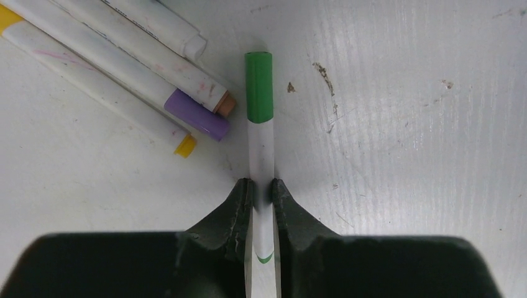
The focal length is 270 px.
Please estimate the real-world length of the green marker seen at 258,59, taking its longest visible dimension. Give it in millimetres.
90
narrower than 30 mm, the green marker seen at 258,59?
yes
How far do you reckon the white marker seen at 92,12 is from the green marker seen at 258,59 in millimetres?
71
